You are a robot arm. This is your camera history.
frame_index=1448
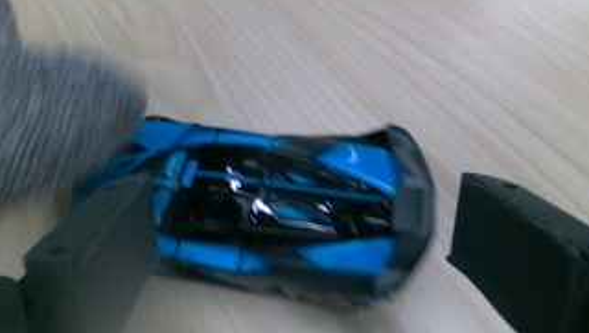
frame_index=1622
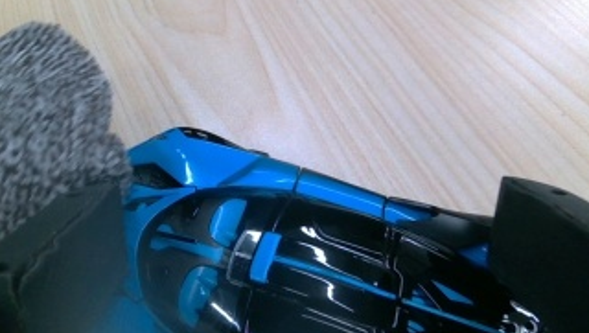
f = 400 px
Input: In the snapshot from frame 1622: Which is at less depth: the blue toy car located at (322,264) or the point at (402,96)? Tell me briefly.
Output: Should be the blue toy car located at (322,264).
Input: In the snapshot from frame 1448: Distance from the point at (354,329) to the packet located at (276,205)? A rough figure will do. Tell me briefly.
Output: I get 6cm.
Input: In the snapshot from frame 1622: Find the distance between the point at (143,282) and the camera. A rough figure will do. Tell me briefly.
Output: Approximately 9cm.
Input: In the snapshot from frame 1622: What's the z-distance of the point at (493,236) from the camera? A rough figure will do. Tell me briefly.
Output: Roughly 9cm.
